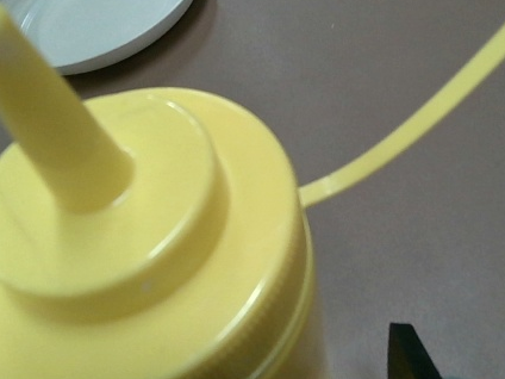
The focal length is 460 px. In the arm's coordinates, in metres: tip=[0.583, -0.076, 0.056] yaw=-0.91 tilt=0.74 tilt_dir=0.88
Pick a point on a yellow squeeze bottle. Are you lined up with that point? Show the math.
Yellow squeeze bottle: at (126, 285)
Spot straight below the gripper: (257, 333)
Offset right in the image: about 0.004 m
Offset up in the image: about -0.017 m, ignoring height (the point only appears above the landing spot because of the viewpoint)
Image right, in the arm's axes = (cos(yaw), sin(yaw)) = (cos(-0.91), sin(-0.91)) = (0.614, -0.790)
Image up, in the arm's axes = (-sin(yaw), cos(yaw)) = (0.790, 0.614)
Move = offset right * image right + offset up * image up = 0.004 * (0.614, -0.790) + (-0.017) * (0.790, 0.614) = (-0.011, -0.014) m
Goal = tip + move = (0.583, -0.076) + (-0.011, -0.014) = (0.572, -0.090) m
Distance to move = sqrt((-0.011)^2 + (-0.014)^2) = 0.018 m
Lined up (within 0.02 m)? 0.018 < 0.02, so yes
